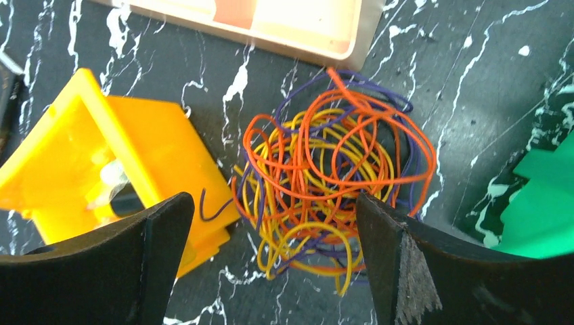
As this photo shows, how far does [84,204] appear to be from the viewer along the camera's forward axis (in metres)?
0.271

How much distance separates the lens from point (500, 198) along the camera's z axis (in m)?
0.161

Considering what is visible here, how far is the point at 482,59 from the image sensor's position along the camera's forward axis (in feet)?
0.515

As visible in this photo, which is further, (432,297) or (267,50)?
(267,50)

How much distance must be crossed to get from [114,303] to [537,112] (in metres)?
0.203

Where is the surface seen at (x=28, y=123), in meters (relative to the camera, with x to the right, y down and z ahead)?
(-0.269, -0.043, 0.301)

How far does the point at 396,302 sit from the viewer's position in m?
0.097

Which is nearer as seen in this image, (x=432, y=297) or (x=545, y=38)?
(x=432, y=297)

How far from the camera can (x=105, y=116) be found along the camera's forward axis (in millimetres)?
153

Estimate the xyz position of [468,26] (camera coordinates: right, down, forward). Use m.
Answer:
(0.098, -0.075, 0.158)

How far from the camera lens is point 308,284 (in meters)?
0.208

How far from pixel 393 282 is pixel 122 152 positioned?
142mm

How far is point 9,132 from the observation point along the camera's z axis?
12.31 inches

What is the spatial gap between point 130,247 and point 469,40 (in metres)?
0.187

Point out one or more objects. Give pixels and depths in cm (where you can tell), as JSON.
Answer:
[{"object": "cables", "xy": [325, 183]}, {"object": "worktop", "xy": [474, 81], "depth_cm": 16.0}]

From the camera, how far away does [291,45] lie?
0.498 feet

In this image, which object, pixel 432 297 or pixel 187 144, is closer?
pixel 432 297

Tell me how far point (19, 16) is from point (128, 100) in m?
0.220
